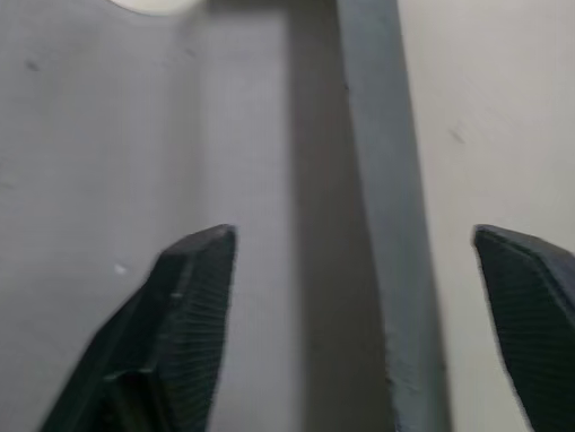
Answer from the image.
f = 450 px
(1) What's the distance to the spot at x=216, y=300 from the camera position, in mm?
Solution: 89 millimetres or so.
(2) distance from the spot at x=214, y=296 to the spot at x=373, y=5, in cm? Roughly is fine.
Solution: Just about 8 centimetres.
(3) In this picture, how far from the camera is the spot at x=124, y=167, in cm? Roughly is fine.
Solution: The depth is 14 centimetres.
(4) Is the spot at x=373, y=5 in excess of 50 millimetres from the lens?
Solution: Yep.
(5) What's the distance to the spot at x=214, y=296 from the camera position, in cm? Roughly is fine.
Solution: Looks like 9 centimetres.
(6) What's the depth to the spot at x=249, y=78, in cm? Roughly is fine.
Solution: Estimated at 14 centimetres.
